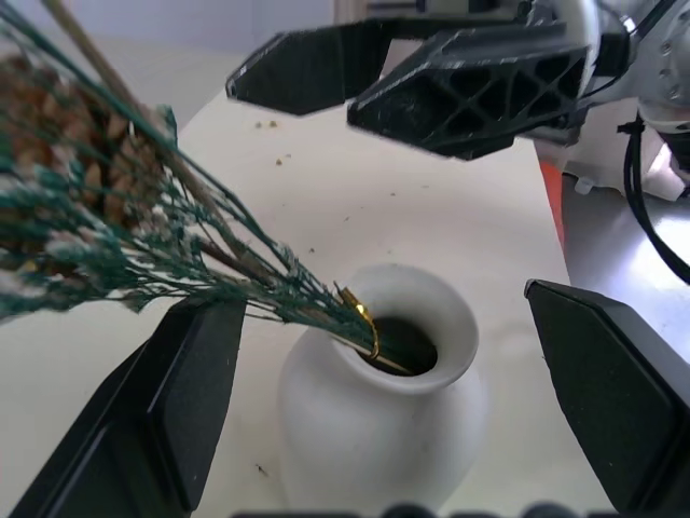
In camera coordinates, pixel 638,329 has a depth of 0.072 m.
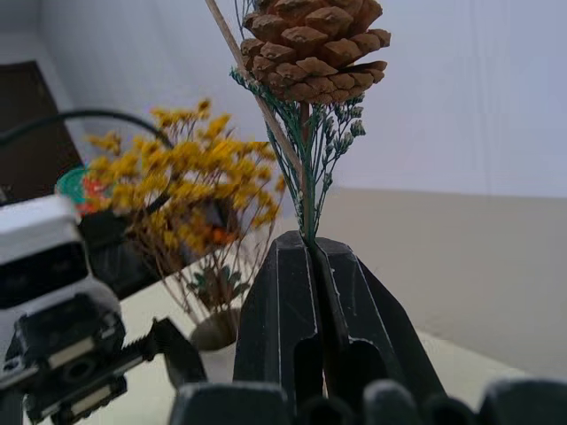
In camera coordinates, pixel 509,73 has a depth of 0.573 m.
